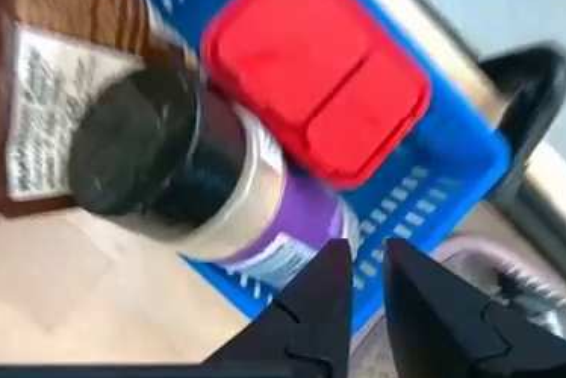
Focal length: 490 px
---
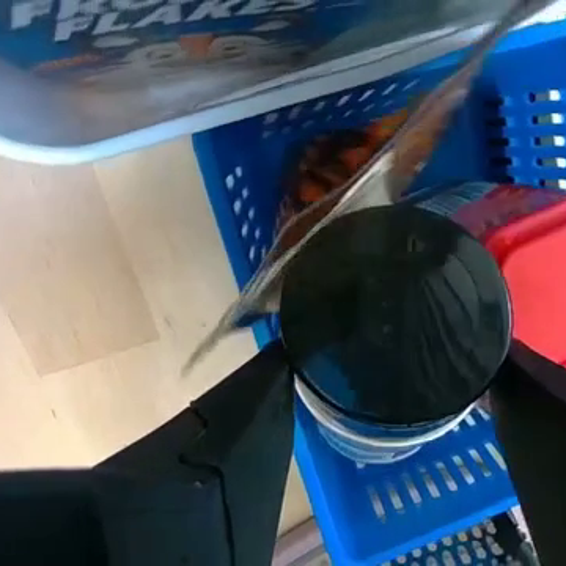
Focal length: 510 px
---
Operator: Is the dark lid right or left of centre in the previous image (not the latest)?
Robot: Left
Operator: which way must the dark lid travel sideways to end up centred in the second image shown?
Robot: Left
